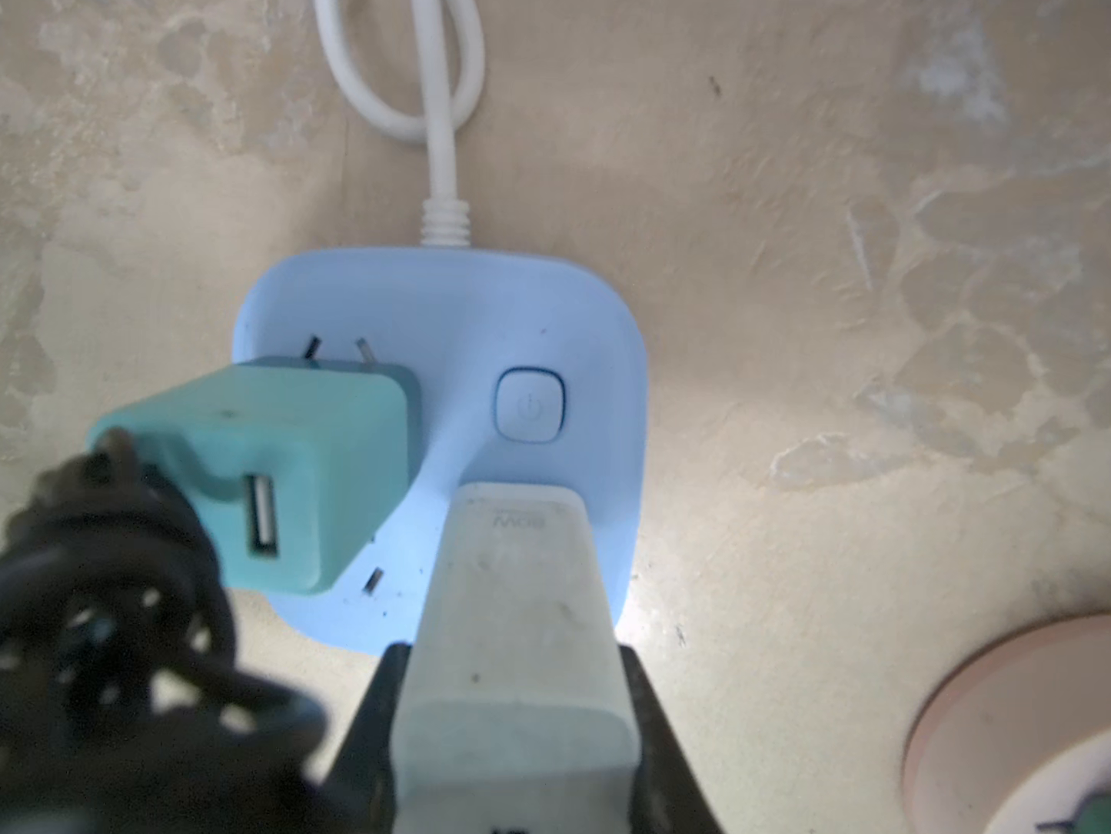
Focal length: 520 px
If the power button at 530,407 and the white plug were towed in a line straight toward the camera, would the white plug be in front? -> yes
Under the convention that brightness falls off with distance from the lens in a depth image, which object shows up more brightly, the white plug or the power button at 530,407? -> the white plug
